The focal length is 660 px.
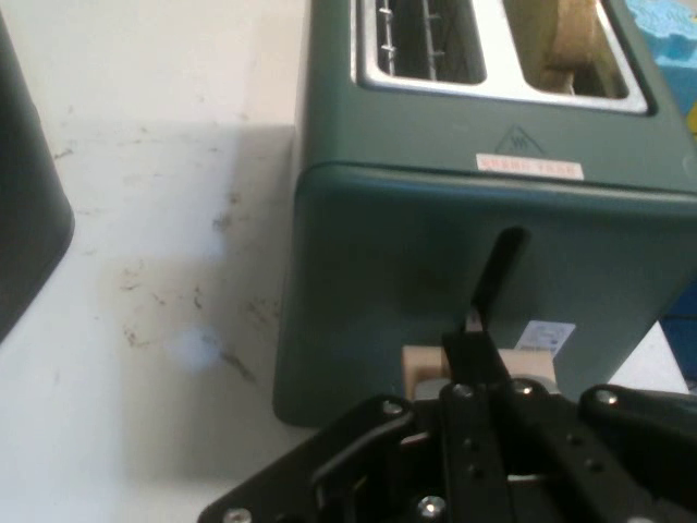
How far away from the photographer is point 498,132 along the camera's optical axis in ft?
0.637

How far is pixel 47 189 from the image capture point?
1.029 ft

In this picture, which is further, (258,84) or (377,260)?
(258,84)

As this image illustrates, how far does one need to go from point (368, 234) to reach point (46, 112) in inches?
11.97

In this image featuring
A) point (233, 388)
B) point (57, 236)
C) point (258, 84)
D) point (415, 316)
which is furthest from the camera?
point (258, 84)

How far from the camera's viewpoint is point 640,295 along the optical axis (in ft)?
0.698

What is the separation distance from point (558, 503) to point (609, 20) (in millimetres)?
198

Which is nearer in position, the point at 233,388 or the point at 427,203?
the point at 427,203

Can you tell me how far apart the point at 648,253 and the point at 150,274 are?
0.784ft

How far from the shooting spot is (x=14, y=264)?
0.977 feet

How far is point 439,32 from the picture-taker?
0.274 metres

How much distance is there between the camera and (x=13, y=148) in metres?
0.279

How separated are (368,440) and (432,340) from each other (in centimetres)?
10.7

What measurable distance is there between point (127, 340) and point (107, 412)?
37 millimetres

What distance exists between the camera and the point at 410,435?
5.24 inches

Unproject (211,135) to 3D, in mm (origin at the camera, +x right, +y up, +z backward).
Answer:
(-87, 79, -416)

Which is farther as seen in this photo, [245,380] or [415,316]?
[245,380]

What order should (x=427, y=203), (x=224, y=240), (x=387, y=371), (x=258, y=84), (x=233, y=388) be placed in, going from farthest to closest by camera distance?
(x=258, y=84), (x=224, y=240), (x=233, y=388), (x=387, y=371), (x=427, y=203)

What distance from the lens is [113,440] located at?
0.925ft

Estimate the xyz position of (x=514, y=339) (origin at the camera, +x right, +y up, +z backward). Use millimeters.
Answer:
(58, -28, -231)

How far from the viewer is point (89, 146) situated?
1.297ft

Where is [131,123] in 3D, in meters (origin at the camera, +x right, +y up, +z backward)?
(-0.136, 0.085, -0.413)

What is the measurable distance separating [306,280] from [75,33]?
35.6 centimetres
